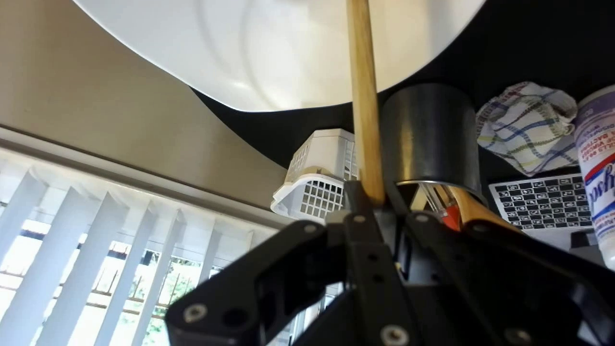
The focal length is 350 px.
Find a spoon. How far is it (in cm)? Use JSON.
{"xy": [364, 87], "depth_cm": 16.5}
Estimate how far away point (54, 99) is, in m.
0.656
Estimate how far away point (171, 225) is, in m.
0.717
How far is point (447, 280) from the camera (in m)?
0.092
